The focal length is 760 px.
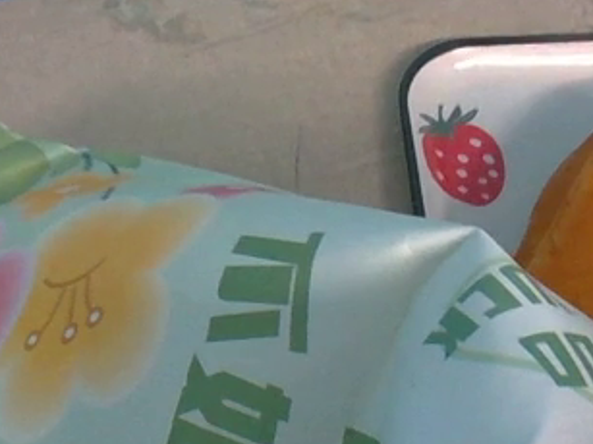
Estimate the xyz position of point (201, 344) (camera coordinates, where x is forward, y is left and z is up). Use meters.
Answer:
(0.143, 0.017, -0.023)

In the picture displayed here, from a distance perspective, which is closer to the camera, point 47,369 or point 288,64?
point 47,369

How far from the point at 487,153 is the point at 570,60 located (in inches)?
3.06

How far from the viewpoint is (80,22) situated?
0.459 metres

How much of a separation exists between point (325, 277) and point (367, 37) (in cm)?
33.2

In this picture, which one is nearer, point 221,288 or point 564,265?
point 221,288

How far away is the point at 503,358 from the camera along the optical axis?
0.087 meters

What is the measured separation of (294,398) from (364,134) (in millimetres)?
293

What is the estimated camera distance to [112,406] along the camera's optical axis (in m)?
0.147

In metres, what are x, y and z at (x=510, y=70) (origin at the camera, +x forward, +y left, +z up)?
(0.413, -0.120, 0.085)

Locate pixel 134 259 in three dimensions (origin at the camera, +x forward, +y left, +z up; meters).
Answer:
(0.161, 0.033, -0.008)

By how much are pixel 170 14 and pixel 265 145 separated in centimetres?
11.3

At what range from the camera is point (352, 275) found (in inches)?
5.20

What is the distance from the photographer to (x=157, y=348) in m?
0.147

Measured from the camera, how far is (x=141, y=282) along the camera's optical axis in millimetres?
157

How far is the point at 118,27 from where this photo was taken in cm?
45.6

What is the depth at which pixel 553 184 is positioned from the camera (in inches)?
13.53

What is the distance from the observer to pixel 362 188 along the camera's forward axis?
1.287 ft

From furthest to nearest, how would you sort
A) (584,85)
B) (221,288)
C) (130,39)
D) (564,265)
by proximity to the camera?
(130,39)
(584,85)
(564,265)
(221,288)

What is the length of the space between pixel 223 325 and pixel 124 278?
0.094ft

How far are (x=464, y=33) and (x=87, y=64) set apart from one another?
21.8cm

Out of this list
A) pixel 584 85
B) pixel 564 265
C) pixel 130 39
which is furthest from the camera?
pixel 130 39

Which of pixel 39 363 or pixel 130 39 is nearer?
pixel 39 363
